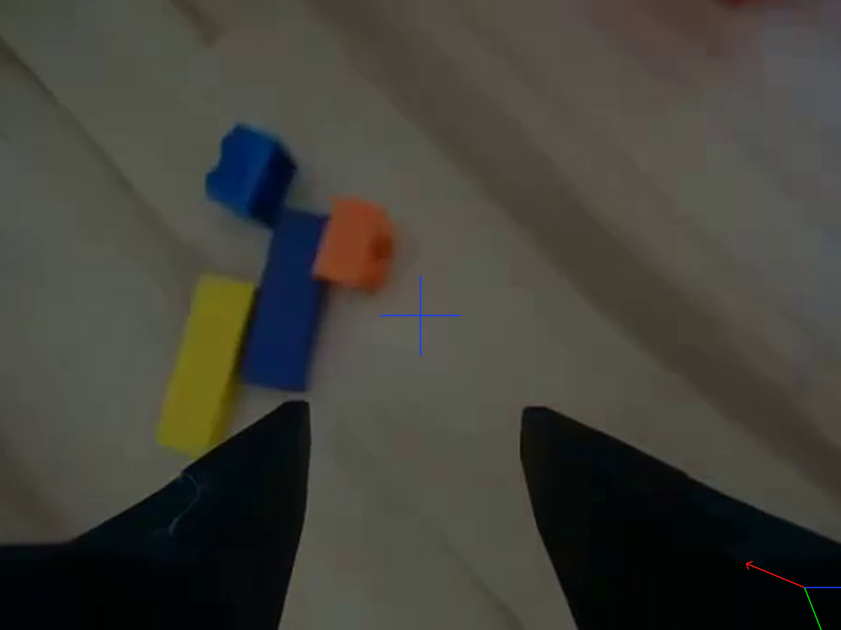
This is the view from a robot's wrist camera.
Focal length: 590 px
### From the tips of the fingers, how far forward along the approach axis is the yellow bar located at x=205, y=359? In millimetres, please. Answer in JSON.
{"result_mm": 128}

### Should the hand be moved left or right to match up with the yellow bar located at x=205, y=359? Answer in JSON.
{"result": "left"}

